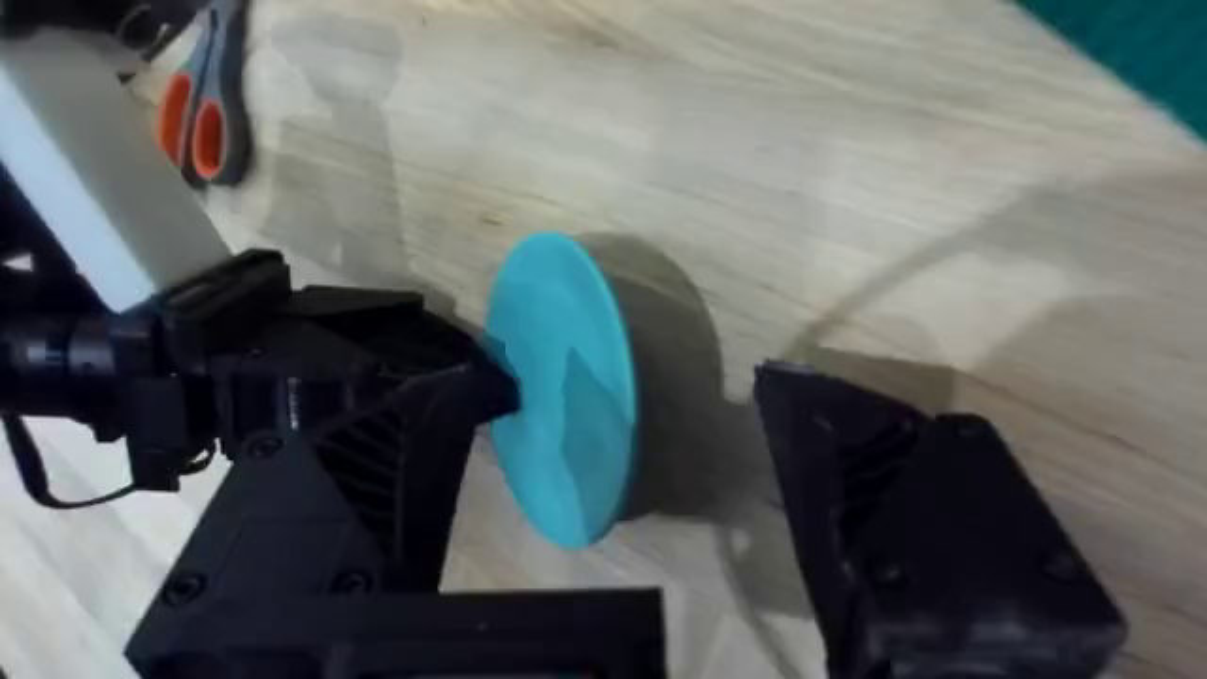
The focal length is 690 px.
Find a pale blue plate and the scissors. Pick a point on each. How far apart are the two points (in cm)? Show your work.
Pale blue plate: at (555, 321), depth: about 25.8 cm
Scissors: at (202, 131), depth: about 39.7 cm
Offset in the image plane: about 24.2 cm
Depth offset = 39.7 - 25.8 = 13.9 cm
Distance = sqrt(offset in the image plane^2 + depth offset^2) = sqrt(24.2^2 + 13.9^2) = 27.9 cm
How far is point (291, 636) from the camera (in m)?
0.099
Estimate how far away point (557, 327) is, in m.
0.257
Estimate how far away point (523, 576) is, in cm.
29.6
